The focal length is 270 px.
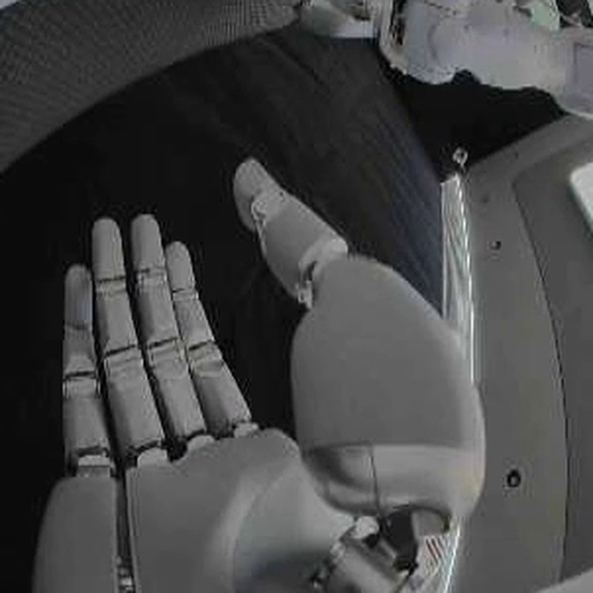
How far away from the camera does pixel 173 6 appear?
211mm

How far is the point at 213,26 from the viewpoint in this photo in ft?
1.069

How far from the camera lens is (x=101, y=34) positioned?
153mm

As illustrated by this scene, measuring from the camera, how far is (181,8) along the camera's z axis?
0.743ft

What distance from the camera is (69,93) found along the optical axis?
171mm

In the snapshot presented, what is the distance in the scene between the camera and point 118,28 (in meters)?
0.167

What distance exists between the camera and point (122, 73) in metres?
0.231
